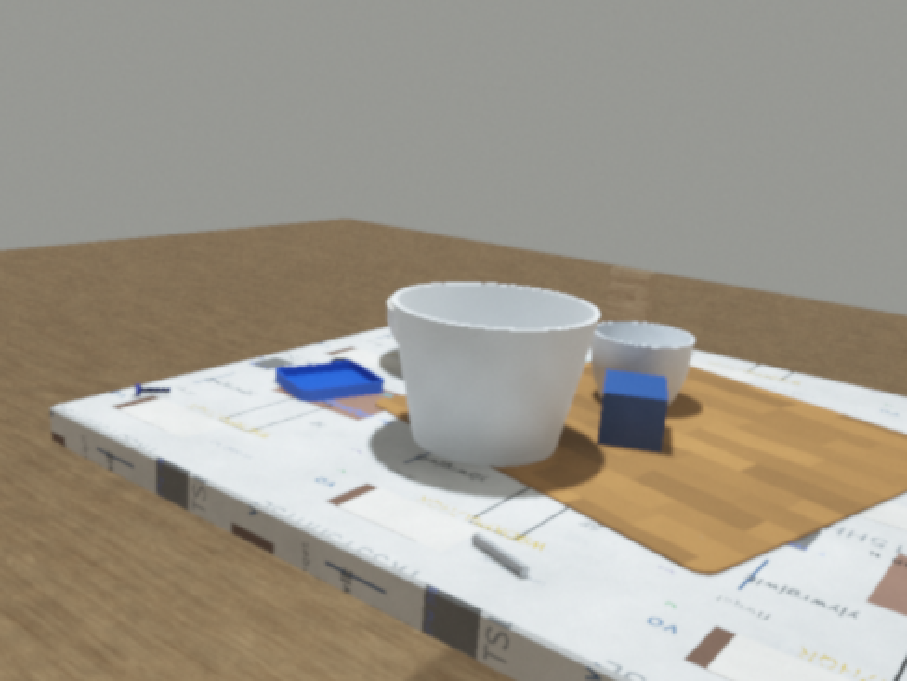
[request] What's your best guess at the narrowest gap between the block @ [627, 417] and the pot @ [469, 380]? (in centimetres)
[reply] 2.0
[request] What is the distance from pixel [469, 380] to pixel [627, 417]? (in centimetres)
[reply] 13.1
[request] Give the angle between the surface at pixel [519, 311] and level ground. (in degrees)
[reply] 80
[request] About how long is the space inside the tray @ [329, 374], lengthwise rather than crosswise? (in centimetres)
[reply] 6.8
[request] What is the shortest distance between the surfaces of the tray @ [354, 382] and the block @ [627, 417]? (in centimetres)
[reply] 16.7
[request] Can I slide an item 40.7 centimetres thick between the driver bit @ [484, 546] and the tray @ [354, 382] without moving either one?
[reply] Nope.
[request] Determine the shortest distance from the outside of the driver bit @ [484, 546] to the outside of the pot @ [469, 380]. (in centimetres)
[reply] 9.5
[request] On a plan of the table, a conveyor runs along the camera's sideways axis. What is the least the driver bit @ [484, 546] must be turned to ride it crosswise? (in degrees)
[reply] 37
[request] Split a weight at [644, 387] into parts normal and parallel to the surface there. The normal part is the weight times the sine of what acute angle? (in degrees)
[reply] 89
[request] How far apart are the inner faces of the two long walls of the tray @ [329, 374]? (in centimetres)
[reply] 5.8
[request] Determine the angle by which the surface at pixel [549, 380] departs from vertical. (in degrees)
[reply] 11
